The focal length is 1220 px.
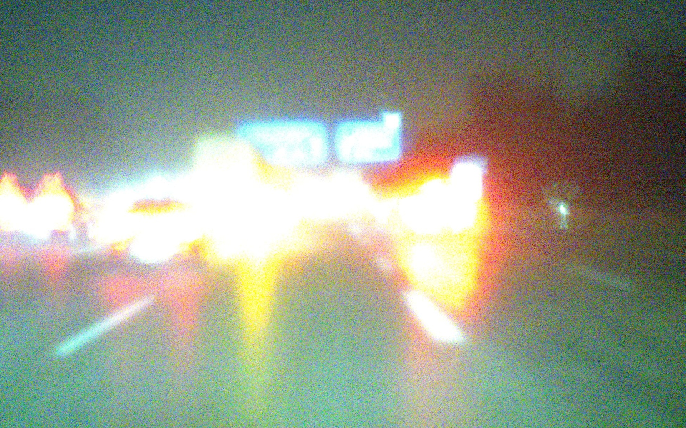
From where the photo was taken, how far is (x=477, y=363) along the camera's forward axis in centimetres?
1112

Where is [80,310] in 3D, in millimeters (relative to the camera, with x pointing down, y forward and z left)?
(1258, 15309, 3247)

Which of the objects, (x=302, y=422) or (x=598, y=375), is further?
(x=598, y=375)

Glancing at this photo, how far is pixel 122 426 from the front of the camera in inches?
313

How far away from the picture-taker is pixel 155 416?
828cm

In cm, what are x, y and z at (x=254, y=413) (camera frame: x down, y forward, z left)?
(139, 837, 59)

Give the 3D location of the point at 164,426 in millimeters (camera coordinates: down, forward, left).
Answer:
(1408, 8003, 1152)

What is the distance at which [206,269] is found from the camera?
21.7 metres

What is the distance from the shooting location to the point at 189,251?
21201 mm

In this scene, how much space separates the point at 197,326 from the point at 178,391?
4.05 metres

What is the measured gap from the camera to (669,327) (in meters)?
13.8

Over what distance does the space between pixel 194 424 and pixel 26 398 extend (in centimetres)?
152

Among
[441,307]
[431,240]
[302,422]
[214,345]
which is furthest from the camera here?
[431,240]

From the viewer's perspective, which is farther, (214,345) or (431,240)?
(431,240)

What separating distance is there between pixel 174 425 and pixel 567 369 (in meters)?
3.93

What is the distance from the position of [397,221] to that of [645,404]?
202 feet

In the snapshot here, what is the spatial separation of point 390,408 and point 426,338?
417cm

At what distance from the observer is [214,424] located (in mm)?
8023

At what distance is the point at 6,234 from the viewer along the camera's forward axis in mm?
32622

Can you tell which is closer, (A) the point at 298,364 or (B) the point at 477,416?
(B) the point at 477,416

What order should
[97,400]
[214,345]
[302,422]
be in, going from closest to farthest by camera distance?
[302,422]
[97,400]
[214,345]

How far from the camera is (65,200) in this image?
3269 cm

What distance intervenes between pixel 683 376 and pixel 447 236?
28368 millimetres
